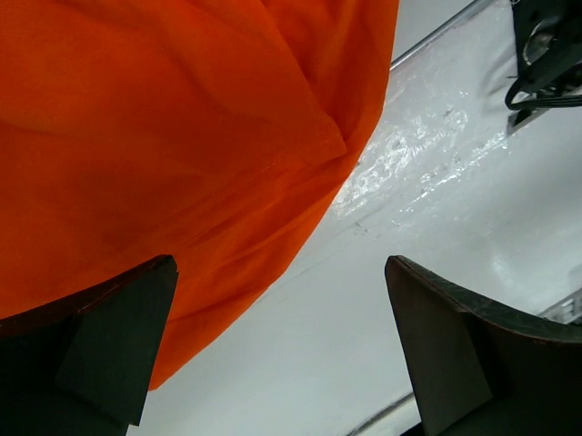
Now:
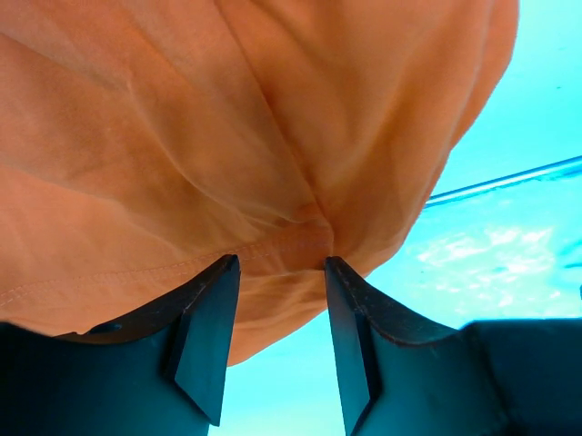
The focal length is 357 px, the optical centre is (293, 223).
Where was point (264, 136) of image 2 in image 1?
[269, 41]
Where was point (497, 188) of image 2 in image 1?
[431, 45]
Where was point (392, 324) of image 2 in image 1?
on the gripper
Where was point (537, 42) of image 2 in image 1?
out of view
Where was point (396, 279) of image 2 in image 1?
[381, 149]
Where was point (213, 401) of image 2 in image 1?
on the gripper
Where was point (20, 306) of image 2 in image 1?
hidden
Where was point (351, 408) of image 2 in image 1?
on the gripper
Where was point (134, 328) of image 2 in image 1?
on the gripper
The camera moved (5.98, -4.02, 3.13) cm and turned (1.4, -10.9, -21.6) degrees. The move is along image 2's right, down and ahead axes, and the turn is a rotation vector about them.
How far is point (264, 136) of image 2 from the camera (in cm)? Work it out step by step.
Match in image 1: (269, 41)
Lens distortion: small
Corrected for the turn = (269, 41) rotated by (-1.4, 10.9, 21.6) degrees = (404, 64)
Disparity in x = 404 − 264 = 140 px
Pixels from centre = 404 − 293 = 111 px
Depth = (focal length × move right − pixels from centre × move ahead) / disparity = (357 × 5.98 − 111 × 3.13) / 140 = (2134.86 − 347.43) / 140 = 1787.43 / 140 = 12.8 cm
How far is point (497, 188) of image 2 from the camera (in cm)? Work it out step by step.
Match in image 1: (431, 45)
Lens distortion: small
Corrected for the turn = (431, 45) rotated by (-1.4, 10.9, 21.6) degrees = (576, 119)
Disparity in x = 576 − 497 = 79 px
Pixels from centre = 576 − 293 = 283 px
Depth = (focal length × move right − pixels from centre × move ahead) / disparity = (357 × 5.98 − 283 × 3.13) / 79 = (2134.86 − 885.79) / 79 = 1249.07 / 79 = 15.8 cm
